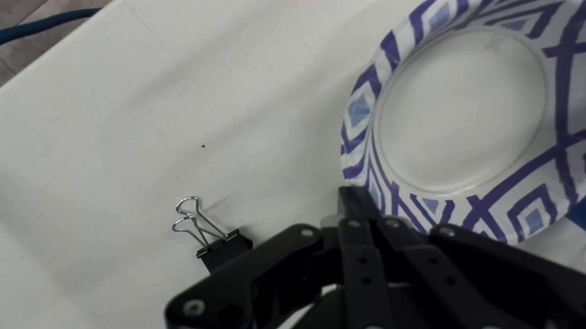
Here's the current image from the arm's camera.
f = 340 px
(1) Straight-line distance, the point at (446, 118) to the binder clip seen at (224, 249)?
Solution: About 162 mm apart.
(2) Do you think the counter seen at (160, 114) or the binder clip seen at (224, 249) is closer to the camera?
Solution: I'd say the counter.
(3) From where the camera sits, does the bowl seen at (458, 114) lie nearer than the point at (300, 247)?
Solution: no
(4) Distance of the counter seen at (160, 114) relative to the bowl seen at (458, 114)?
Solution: Best guess: 172 mm.
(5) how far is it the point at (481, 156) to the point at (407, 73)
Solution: About 75 mm apart.
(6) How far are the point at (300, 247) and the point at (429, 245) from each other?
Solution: They're about 43 mm apart.
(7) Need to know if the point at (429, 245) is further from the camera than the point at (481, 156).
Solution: no
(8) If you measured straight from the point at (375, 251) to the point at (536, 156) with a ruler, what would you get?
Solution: It's about 159 mm.
